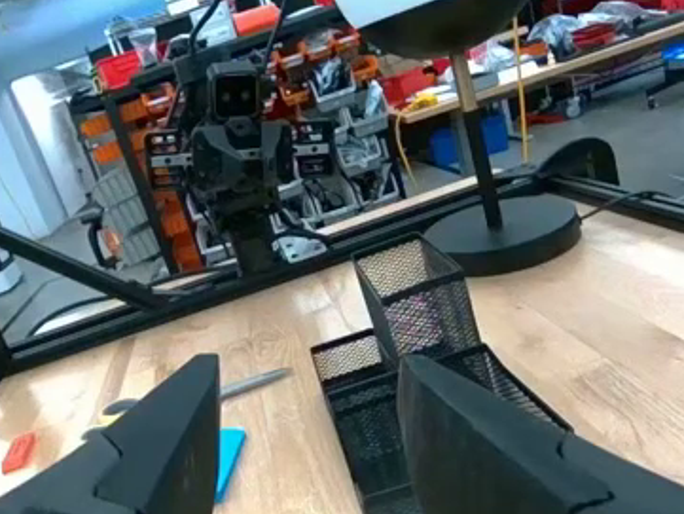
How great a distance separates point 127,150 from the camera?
100.78 inches

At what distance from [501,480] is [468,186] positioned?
0.791m

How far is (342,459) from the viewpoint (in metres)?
0.405

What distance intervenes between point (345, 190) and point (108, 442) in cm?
232.7

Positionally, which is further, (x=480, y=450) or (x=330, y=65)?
(x=330, y=65)

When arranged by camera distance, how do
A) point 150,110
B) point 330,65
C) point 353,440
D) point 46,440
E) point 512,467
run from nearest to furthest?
point 512,467 → point 353,440 → point 46,440 → point 330,65 → point 150,110

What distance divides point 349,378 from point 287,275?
0.286 meters

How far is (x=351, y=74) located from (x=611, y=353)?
76.88 inches

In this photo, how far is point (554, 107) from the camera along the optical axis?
192.20 inches

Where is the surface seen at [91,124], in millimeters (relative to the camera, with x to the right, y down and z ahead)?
(-1124, -599, 2619)

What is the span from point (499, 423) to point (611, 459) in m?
0.013

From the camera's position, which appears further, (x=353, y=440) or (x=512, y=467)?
(x=353, y=440)

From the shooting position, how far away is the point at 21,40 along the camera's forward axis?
4610 millimetres

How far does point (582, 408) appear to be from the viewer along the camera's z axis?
0.393 metres

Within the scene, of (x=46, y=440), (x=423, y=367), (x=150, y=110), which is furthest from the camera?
(x=150, y=110)

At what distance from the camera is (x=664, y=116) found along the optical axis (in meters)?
4.053

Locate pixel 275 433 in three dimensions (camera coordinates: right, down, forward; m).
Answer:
(-0.051, 0.132, 0.451)

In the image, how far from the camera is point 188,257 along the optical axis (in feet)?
8.907

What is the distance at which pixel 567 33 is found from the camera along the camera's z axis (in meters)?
2.576

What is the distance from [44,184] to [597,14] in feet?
13.812

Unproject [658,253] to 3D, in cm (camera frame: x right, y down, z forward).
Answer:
(26.3, -0.3, 56.1)

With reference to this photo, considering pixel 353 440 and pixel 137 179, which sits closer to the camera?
pixel 353 440

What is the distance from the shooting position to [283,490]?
38.9cm
